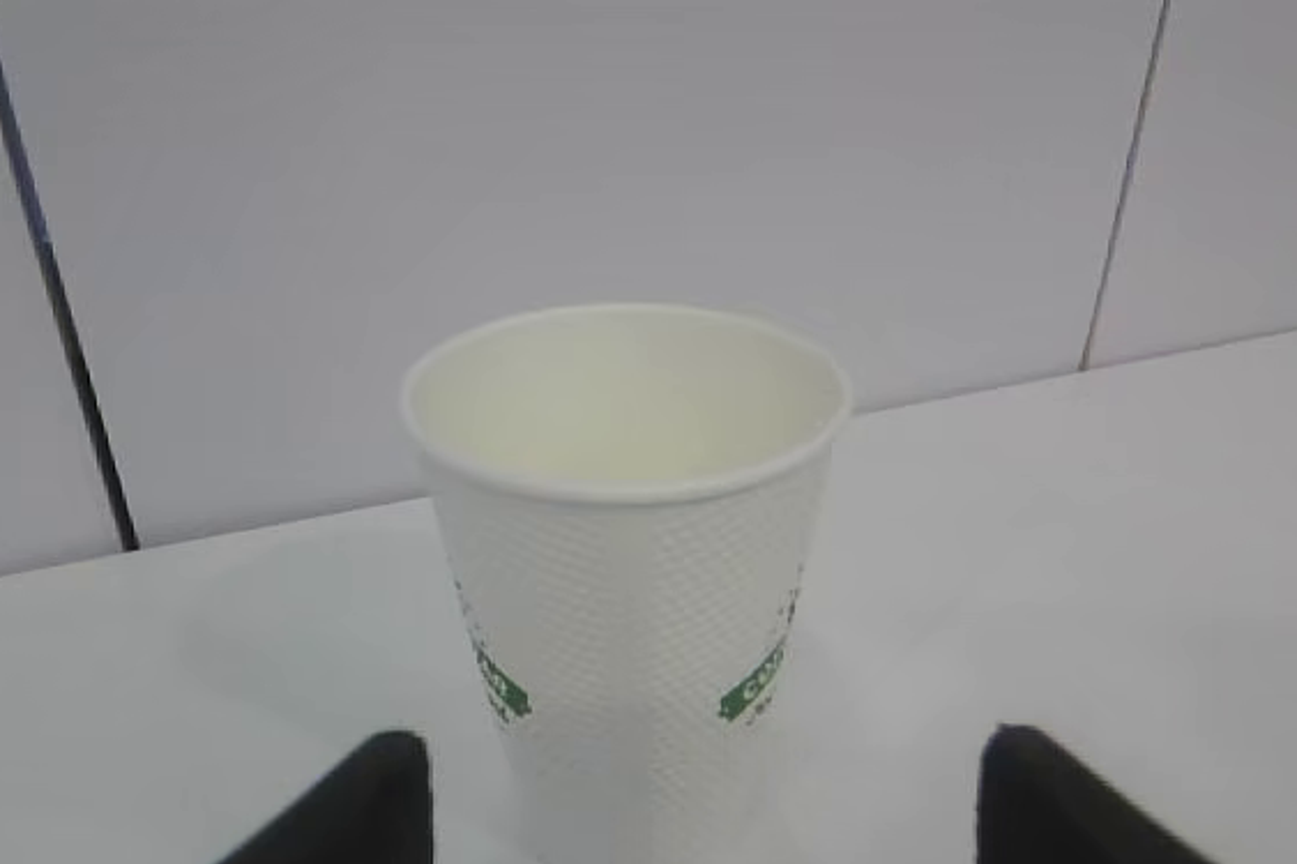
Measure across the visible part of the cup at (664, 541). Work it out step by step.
True span ≈ 13.7 cm
Edges: (598, 304), (743, 819)
Span in pixels = √((743 - 598)² + (819 - 304)²) = 535 px
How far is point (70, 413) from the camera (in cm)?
38.8
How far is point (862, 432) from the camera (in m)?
0.511
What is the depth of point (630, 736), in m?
0.248
